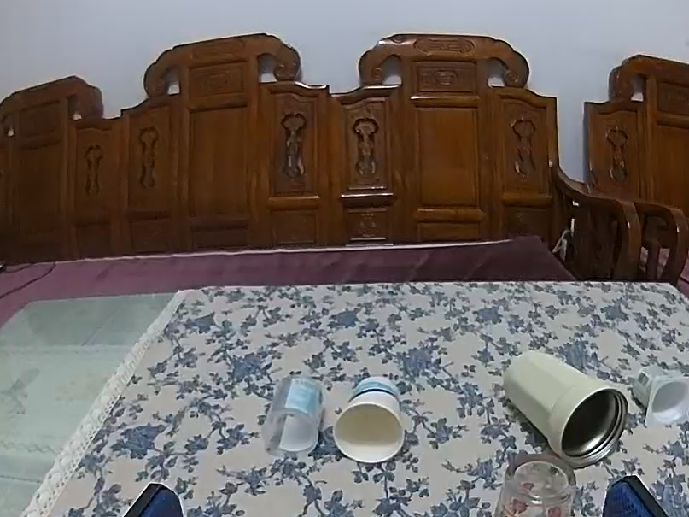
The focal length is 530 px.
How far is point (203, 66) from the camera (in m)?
1.422
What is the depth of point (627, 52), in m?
1.427
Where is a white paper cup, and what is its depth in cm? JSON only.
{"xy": [368, 420], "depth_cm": 51.7}
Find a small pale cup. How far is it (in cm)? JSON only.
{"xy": [662, 396], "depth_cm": 56.2}
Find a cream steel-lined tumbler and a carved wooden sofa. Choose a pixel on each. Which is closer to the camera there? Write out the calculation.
Cream steel-lined tumbler: pixel (564, 402), depth ≈ 49.3 cm
Carved wooden sofa: pixel (268, 185), depth ≈ 152.9 cm
Compare the depths: 49.3 < 152.9
Answer: cream steel-lined tumbler
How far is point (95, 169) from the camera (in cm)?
149.6
